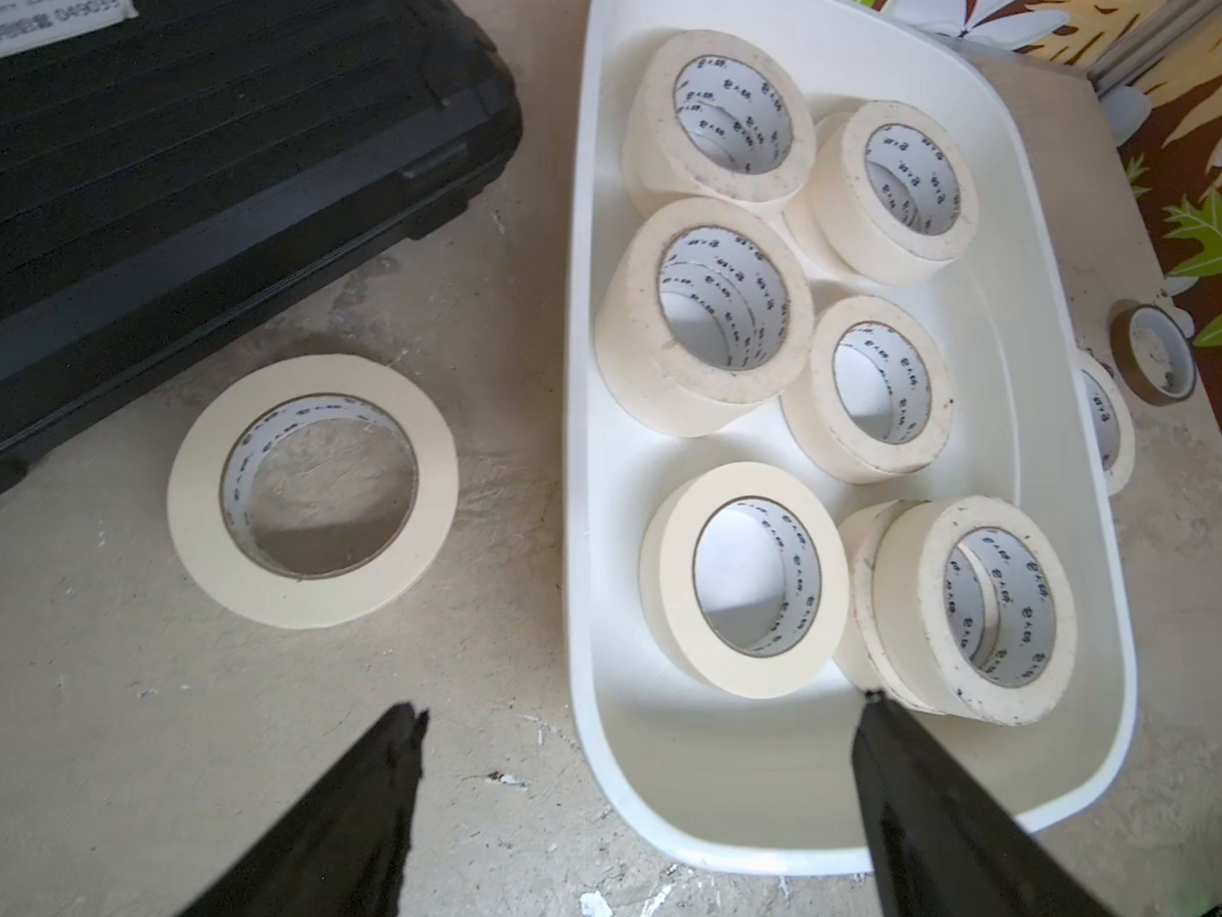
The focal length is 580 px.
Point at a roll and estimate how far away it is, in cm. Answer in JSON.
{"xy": [706, 304], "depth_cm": 39.3}
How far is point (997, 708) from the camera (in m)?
0.299
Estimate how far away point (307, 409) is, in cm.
28.1
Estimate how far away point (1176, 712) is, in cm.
44.5
